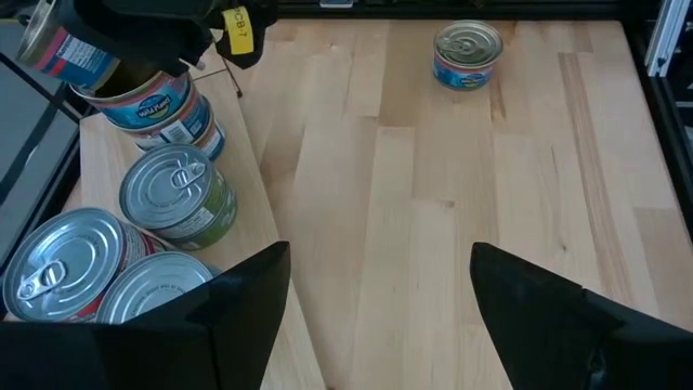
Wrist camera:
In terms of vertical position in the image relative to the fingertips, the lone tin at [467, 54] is further up.
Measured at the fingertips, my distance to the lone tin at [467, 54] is 400 millimetres.
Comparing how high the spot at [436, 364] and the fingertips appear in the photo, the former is lower.
